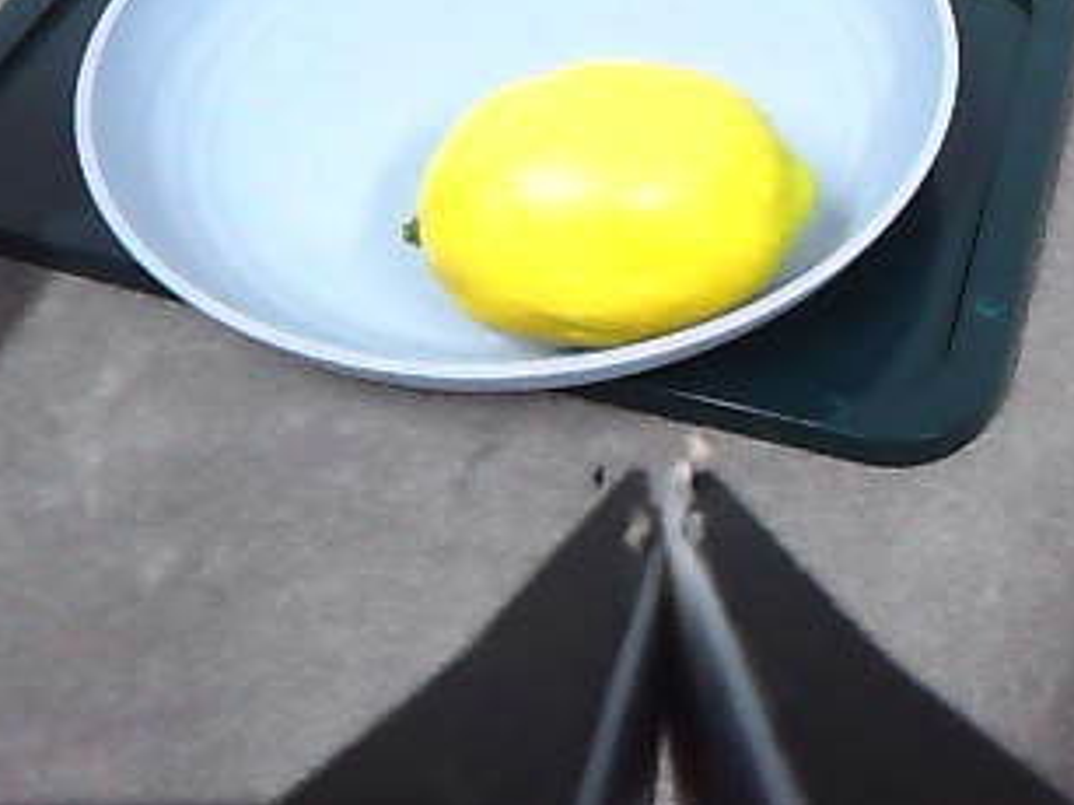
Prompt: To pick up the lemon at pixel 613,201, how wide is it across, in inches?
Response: about 2.9 inches

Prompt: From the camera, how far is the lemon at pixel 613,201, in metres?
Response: about 0.292 metres

